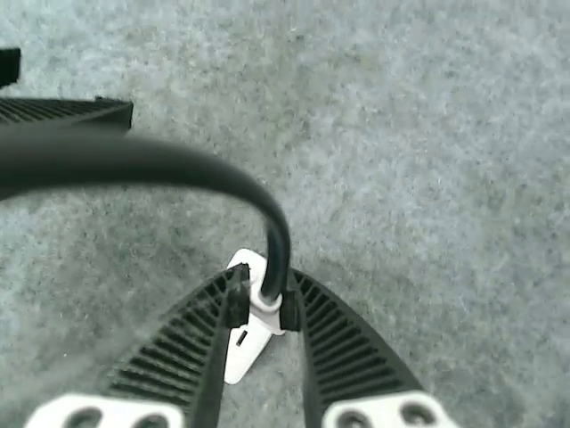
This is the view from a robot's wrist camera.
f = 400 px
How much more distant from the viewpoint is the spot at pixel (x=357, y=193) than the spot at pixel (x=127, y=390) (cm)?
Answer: 11.6 cm.
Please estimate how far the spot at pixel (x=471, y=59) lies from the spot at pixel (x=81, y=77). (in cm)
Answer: 20.4 cm.
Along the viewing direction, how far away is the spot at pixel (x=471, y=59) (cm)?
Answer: 20.6 cm.
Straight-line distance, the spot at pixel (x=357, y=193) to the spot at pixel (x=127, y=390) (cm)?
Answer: 14.1 cm.
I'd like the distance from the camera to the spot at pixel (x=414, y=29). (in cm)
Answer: 21.1 cm.
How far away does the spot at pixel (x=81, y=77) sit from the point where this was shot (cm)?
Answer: 21.8 cm.
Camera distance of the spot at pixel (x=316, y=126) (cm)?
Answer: 20.4 cm.
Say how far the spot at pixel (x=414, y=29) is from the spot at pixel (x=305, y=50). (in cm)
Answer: 5.7 cm.
